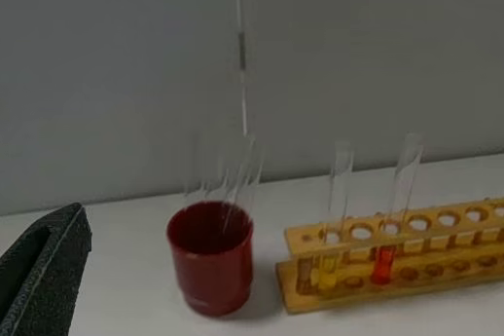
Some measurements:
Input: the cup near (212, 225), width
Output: 7.2 centimeters
